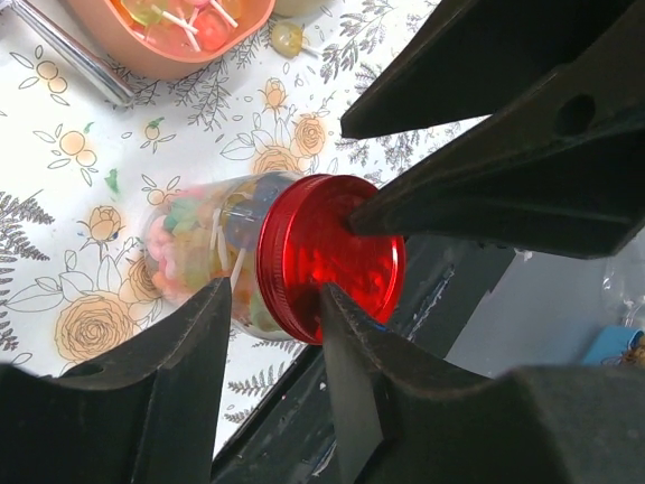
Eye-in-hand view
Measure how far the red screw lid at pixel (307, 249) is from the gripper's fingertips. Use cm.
about 1.8 centimeters
